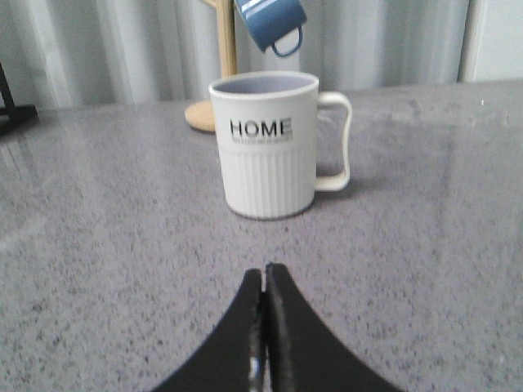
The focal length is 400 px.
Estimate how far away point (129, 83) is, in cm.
68.5
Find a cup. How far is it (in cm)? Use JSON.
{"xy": [265, 110], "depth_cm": 25.9}
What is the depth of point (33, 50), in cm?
64.2
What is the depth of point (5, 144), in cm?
53.3
